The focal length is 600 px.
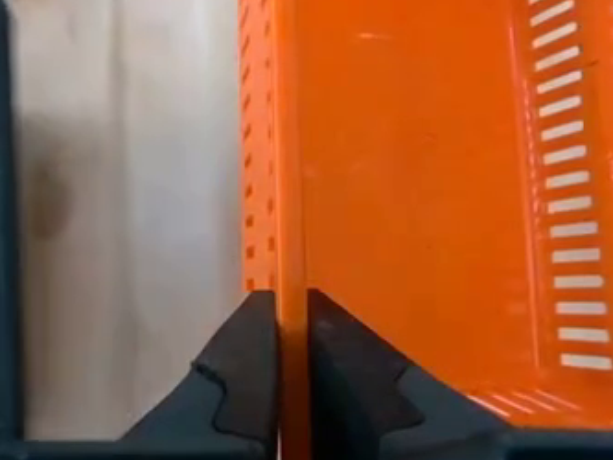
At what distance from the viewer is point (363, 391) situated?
0.070 m

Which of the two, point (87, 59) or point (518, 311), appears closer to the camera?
point (518, 311)

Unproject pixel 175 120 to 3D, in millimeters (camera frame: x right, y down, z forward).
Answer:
(-57, -47, 251)

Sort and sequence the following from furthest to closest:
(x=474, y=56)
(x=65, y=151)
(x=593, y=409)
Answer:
(x=65, y=151)
(x=474, y=56)
(x=593, y=409)

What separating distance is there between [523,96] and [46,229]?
0.589 ft

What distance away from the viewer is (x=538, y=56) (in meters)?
0.196

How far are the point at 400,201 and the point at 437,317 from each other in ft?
0.112

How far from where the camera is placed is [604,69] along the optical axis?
0.179m

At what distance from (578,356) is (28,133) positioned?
0.214 m

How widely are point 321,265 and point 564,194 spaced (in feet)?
0.259

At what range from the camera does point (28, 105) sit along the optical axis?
239mm

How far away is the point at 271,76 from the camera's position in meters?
0.104

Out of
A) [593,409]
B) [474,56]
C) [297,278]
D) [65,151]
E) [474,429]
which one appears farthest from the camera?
[65,151]

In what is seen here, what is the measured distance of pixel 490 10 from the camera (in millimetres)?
200

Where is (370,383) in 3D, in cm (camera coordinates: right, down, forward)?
(0.7, 1.8, 7.3)

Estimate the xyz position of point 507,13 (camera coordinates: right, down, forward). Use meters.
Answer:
(0.065, -0.071, 0.202)

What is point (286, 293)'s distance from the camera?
95mm

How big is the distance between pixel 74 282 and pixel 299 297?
0.158 meters

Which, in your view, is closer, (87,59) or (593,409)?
(593,409)

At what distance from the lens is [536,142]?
0.193 m

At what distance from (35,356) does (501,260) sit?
16.6 centimetres

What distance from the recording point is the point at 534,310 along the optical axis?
185 millimetres
